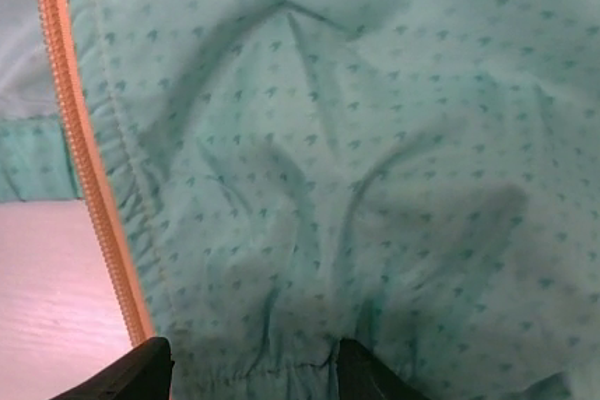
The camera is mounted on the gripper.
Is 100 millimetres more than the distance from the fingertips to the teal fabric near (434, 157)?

yep

